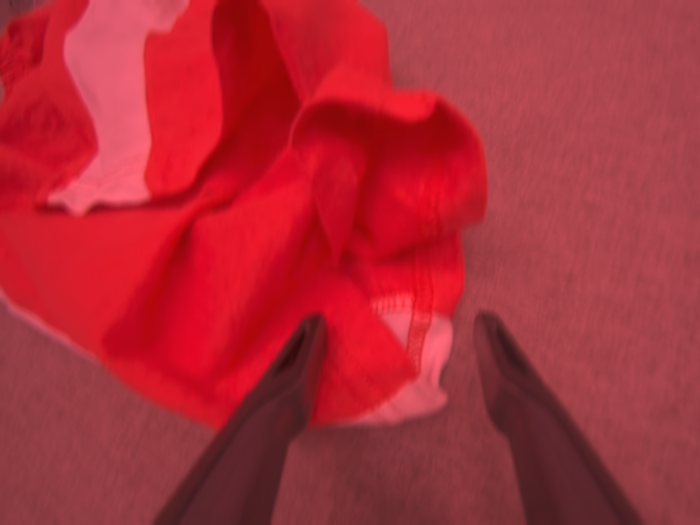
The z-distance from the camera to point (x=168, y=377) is 4.2 inches.
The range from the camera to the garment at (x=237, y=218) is 4.4 inches.
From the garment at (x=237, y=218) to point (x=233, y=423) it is 2.4 inches.
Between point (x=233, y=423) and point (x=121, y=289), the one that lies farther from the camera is point (x=121, y=289).
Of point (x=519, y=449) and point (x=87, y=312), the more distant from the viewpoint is point (x=87, y=312).
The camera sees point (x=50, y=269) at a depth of 4.9 inches.
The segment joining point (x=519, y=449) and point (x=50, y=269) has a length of 5.7 inches.
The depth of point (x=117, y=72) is 5.9 inches.
